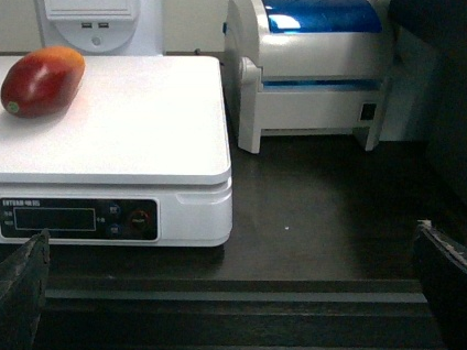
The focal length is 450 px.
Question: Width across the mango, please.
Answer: 72 mm.

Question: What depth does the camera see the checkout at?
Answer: 404 mm.

